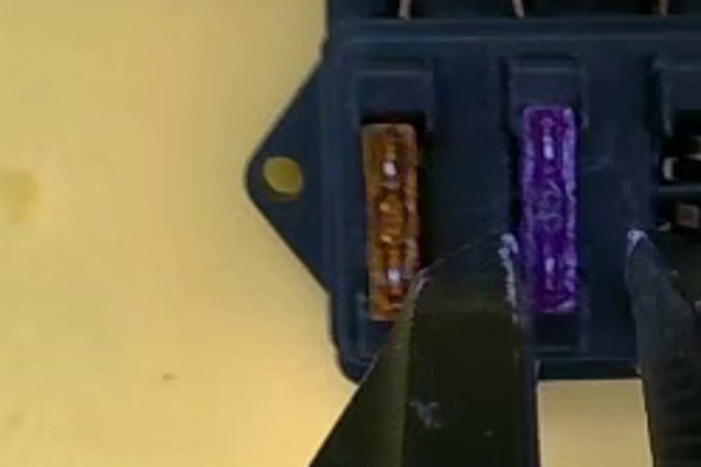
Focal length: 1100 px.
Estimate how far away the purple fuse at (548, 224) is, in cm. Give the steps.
Actual size ~ 2.2 cm
Edges: (546, 105), (550, 313)
Size in pixels = sqrt((550 - 546)**2 + (313 - 105)**2) = 208 px
Depth = focal length * actual size / size in pixels = 1100 * 2.2 / 208 = 11.6 cm
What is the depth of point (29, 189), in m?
0.14
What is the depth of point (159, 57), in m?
0.14
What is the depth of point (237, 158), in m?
0.14
